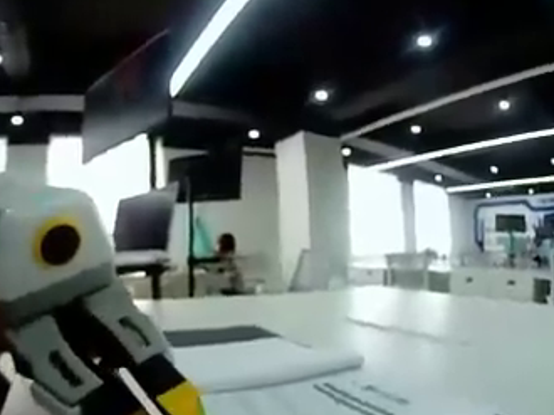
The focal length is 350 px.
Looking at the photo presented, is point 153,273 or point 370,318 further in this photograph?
point 153,273

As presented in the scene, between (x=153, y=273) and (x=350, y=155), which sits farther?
(x=350, y=155)

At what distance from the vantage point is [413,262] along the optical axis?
3.119 meters

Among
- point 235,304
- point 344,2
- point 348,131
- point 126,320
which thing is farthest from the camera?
point 348,131

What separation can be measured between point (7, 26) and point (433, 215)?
7054 millimetres

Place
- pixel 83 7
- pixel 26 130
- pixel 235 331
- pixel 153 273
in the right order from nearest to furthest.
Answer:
pixel 235 331 < pixel 153 273 < pixel 83 7 < pixel 26 130

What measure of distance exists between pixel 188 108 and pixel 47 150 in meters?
2.012

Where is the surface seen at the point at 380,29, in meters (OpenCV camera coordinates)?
(1.080, -1.705, 3.015)

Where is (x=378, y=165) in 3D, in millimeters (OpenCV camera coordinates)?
(1815, -775, 6107)

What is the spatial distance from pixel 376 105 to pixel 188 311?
171.26 inches

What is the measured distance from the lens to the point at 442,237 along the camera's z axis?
255.69 inches

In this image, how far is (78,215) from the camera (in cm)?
16.5

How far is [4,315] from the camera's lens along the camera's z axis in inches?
5.71

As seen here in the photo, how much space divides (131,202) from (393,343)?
106.6cm

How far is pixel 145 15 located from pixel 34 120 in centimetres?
263.2

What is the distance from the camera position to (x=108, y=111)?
1249 millimetres

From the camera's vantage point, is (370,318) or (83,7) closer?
(370,318)

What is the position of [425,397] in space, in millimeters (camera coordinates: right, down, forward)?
(150, 162, 277)

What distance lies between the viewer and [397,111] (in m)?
4.610

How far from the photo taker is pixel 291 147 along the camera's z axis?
517.8 cm

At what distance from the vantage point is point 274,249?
17.169 feet

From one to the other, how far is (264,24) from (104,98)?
87.57 inches

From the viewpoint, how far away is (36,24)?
7.579 feet
